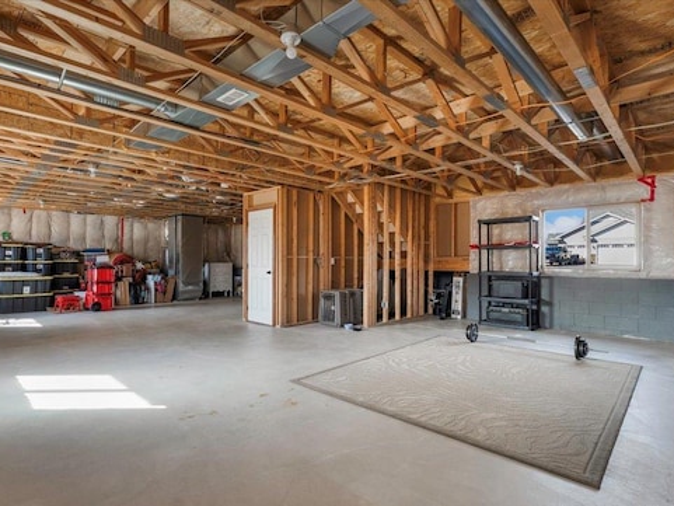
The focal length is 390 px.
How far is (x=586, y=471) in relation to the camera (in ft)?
7.49

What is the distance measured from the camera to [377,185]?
24.5 feet

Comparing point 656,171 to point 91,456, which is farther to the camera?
point 656,171

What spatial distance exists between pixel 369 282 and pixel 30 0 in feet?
19.6

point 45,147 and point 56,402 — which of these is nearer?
point 56,402

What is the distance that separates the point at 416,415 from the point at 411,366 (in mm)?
1420

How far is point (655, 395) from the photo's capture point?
3.58 meters

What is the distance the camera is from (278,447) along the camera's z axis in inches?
100

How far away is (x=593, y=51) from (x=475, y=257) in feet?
18.7

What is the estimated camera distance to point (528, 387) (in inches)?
149

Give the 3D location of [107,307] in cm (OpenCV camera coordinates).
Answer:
(-562, 134, 961)

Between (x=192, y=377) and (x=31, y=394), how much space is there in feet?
4.45

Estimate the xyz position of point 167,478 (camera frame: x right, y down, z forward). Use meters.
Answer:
(-0.95, 1.26, 2.19)

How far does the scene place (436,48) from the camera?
2.52 m

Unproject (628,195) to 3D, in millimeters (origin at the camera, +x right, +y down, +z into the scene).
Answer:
(4807, -948, 6502)

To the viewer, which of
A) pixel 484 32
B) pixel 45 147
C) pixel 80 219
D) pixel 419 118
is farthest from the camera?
pixel 80 219

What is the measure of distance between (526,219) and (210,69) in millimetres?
6219

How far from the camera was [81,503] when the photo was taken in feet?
6.45

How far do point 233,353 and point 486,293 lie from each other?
5100 millimetres

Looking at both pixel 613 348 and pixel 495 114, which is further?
pixel 613 348

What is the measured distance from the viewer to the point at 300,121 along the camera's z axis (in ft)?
16.1

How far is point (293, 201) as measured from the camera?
7486mm

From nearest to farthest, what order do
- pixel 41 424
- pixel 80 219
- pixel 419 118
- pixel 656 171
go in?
pixel 41 424
pixel 419 118
pixel 656 171
pixel 80 219
